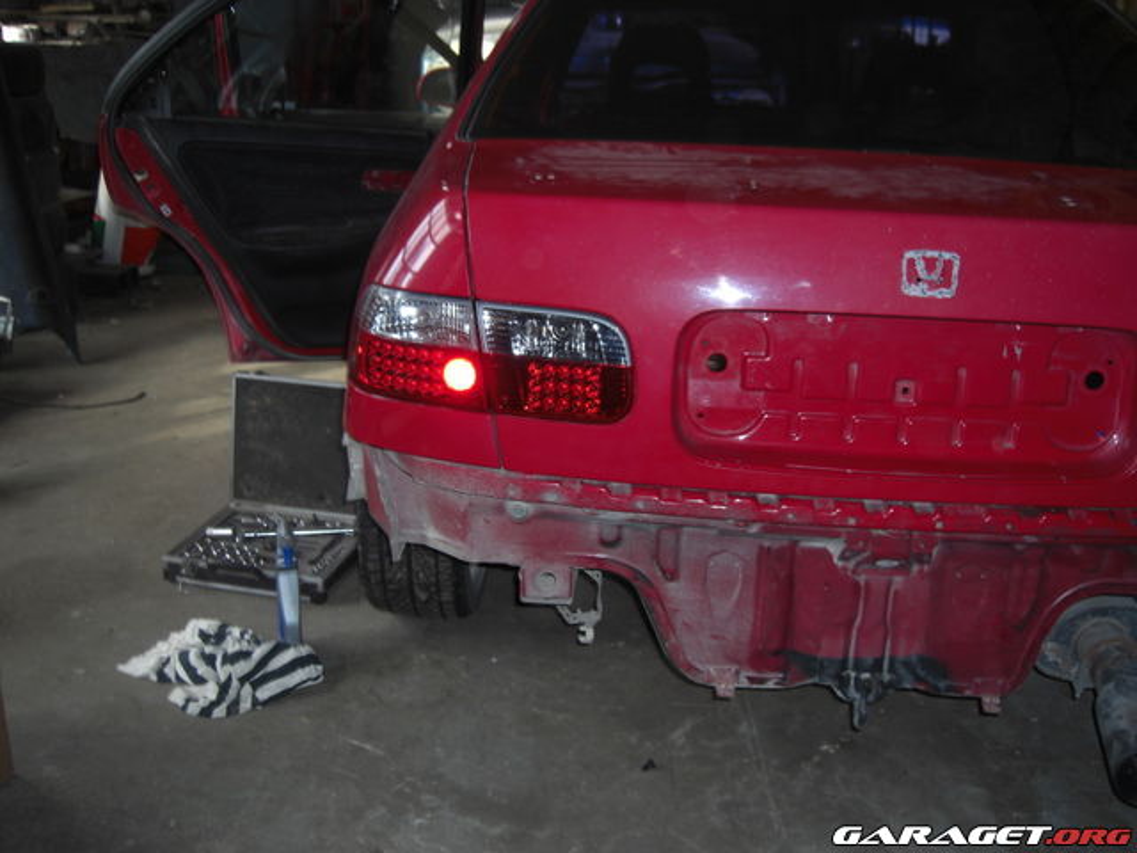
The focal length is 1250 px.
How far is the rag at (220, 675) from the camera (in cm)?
236.2
